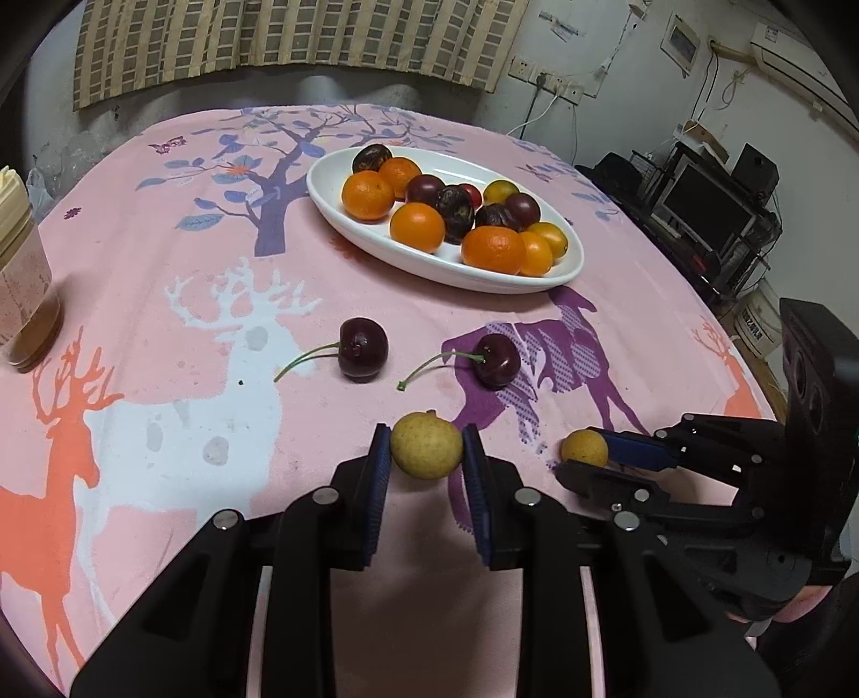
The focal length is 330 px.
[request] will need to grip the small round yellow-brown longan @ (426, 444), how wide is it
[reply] 25 mm.
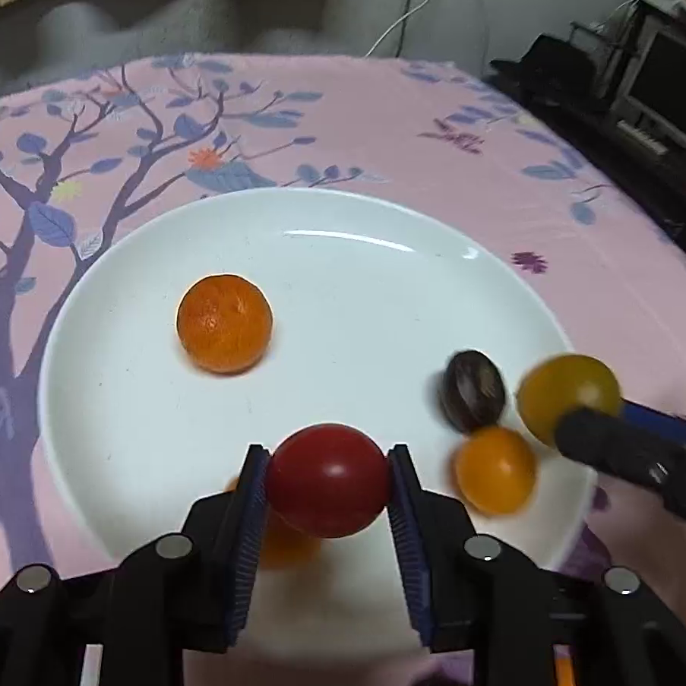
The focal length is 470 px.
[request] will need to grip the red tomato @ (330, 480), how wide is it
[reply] 30 mm.
